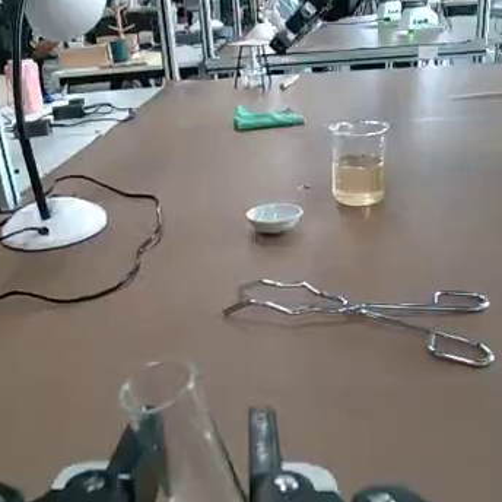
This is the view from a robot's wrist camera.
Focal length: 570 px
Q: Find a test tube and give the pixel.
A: [183, 457]
